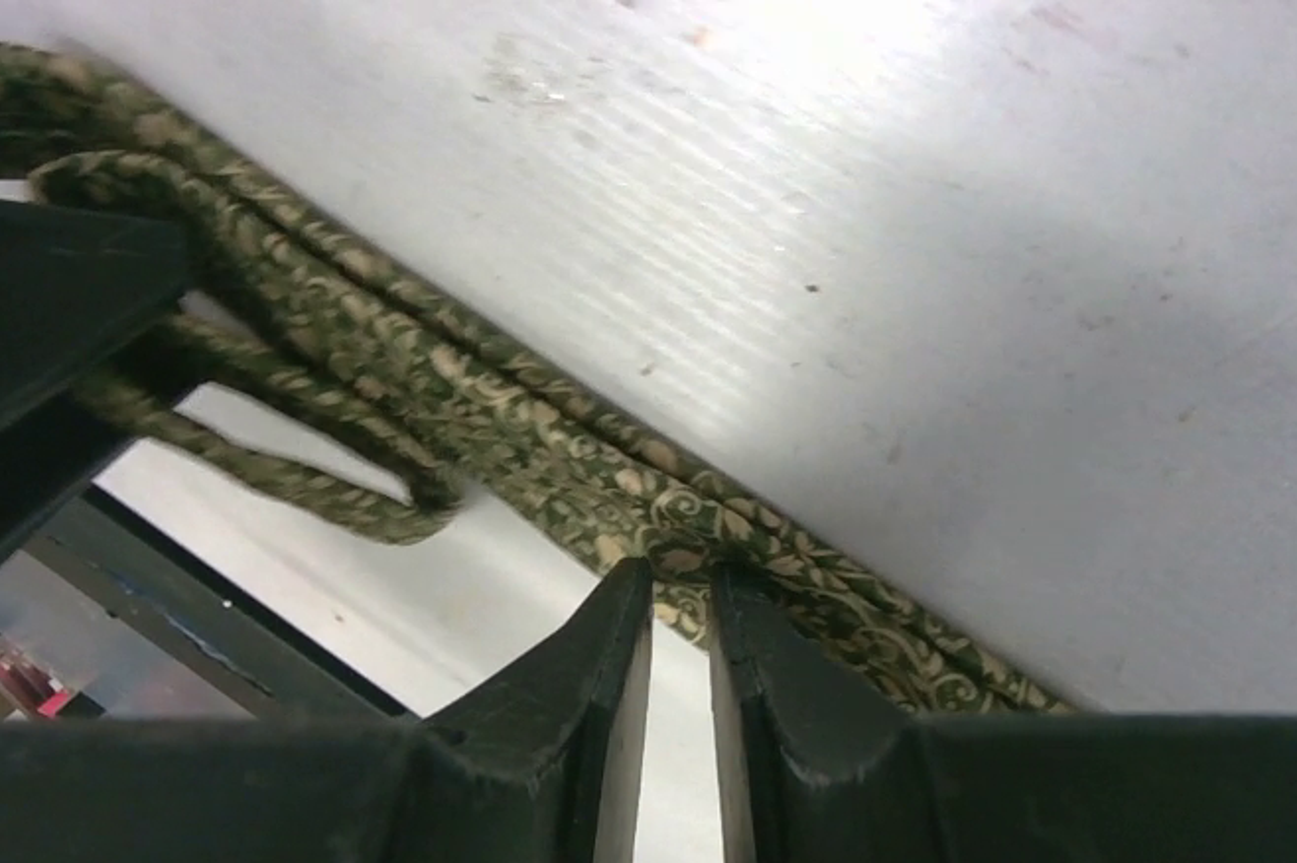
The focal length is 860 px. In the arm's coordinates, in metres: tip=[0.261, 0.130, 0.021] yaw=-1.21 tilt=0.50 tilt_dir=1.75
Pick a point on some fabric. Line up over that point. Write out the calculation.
Fabric: pixel (367, 355)
Spot straight below the gripper: (678, 576)
Error right in the image ~ -0.062 m
Error up in the image ~ 0.026 m
Image right, in the arm's axes = (cos(yaw), sin(yaw)) = (cos(-1.21), sin(-1.21)) = (0.353, -0.936)
Image up, in the arm's axes = (-sin(yaw), cos(yaw)) = (0.936, 0.353)
Move = error right * image right + error up * image up = -0.062 * (0.353, -0.936) + 0.026 * (0.936, 0.353) = (0.002, 0.067) m
Goal = tip + move = (0.261, 0.130) + (0.002, 0.067) = (0.263, 0.197) m
Distance to move = sqrt(0.002**2 + 0.067**2) = 0.067 m
Lined up before moving (within 0.02 m)? 0.067 >= 0.02, so no
